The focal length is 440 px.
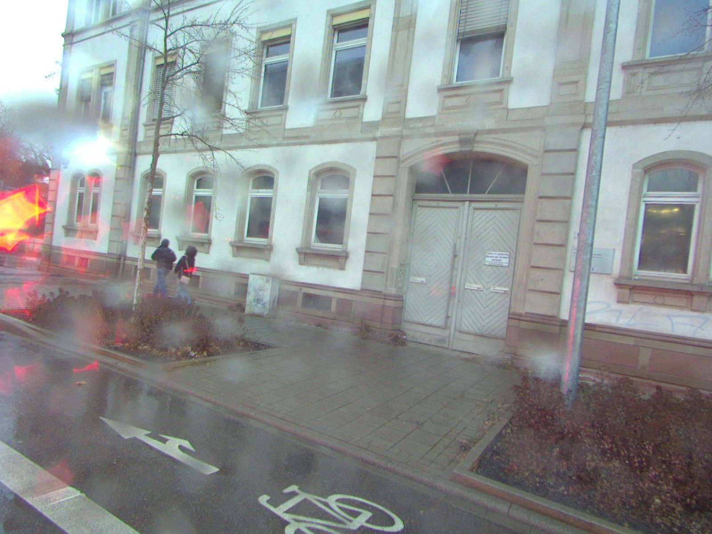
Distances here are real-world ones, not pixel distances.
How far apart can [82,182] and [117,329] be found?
42.7 feet

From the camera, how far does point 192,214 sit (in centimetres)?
1376

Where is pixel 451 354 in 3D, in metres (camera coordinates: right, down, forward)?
(1.91, 1.70, 8.85)

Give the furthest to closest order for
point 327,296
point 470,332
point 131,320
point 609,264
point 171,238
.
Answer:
point 171,238 → point 327,296 → point 470,332 → point 609,264 → point 131,320

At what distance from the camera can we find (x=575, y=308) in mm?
8088

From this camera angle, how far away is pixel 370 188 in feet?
34.1

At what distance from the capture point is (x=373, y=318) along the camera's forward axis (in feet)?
32.7

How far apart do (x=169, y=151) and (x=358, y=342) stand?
920 cm

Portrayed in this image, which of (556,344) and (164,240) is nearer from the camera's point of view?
(556,344)

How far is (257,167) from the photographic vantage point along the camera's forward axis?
12.2 m

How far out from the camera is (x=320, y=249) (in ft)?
36.6

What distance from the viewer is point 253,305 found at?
11.4 meters

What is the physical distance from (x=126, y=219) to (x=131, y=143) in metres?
2.51

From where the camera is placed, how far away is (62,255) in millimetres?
16815

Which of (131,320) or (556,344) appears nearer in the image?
(131,320)

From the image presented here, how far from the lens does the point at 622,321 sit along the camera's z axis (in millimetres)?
7718

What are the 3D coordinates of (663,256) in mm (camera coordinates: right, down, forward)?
(5240, -175, 7659)

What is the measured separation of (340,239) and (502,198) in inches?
150

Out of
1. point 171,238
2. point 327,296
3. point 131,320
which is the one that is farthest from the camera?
point 171,238

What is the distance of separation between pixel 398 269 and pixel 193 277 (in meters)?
5.05

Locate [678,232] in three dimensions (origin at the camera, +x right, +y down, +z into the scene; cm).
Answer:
(544, -56, 759)

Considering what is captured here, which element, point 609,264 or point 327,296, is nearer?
point 609,264

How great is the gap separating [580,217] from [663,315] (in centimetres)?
207
